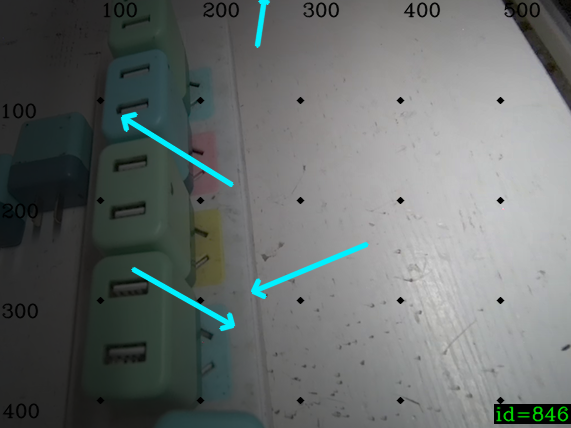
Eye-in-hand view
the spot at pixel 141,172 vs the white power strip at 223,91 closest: spot at pixel 141,172
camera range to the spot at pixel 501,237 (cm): 19.6
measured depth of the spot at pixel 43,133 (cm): 19.6
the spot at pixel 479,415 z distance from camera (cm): 15.9
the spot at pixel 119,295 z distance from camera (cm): 10.4
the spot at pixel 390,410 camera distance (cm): 15.9
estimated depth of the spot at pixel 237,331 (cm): 14.3
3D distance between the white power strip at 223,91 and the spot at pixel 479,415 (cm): 17.6
